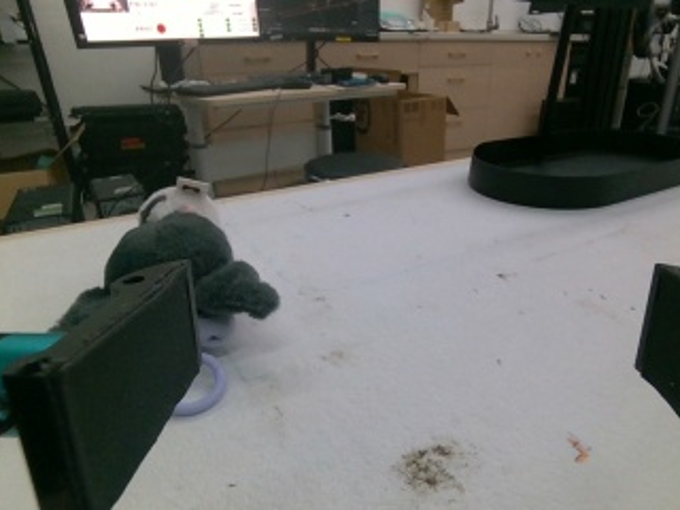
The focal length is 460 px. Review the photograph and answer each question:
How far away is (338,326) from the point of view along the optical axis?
244 mm

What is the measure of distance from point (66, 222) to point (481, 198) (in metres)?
1.293

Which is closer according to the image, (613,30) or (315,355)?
(315,355)

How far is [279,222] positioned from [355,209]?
70 mm

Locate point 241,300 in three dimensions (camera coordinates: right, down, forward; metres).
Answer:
(-0.044, 0.020, 0.211)

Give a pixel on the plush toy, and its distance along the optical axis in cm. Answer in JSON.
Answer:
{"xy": [173, 243], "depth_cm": 22.3}

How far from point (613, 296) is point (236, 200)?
327 mm

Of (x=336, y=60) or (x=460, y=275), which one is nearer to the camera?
(x=460, y=275)

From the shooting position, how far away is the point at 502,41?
277.3 centimetres

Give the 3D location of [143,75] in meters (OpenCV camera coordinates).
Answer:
(-1.156, -1.062, 2.799)

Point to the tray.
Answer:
(589, 166)

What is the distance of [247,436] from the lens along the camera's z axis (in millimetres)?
178

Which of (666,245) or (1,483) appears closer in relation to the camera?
(1,483)

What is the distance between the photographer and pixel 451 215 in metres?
0.390

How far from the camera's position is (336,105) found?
2.184 metres

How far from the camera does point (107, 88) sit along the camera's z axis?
272.7cm

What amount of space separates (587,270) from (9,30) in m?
2.993

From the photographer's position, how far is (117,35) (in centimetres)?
145.5

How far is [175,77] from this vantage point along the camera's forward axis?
1.670 m
